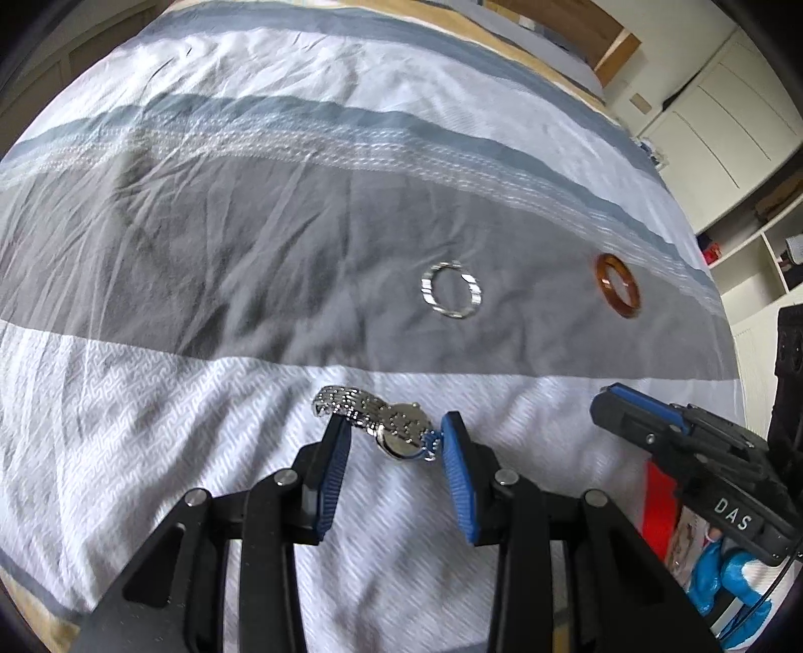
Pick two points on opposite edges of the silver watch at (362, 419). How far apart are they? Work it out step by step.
Physical size ≈ 4.9 cm
Edge pixels: (313, 407), (434, 438)
Size in pixels = √((434 - 313)² + (438 - 407)²) = 125 px
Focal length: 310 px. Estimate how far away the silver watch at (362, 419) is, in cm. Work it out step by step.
Distance = focal length × physical size / size in pixels = 310 × 4.9 / 125 = 12.2 cm
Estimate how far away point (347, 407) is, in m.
0.114
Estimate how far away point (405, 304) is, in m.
0.182
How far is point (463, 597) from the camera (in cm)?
12.7
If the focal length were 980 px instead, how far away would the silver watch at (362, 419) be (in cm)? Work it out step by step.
Distance = focal length × physical size / size in pixels = 980 × 4.9 / 125 = 38.4 cm
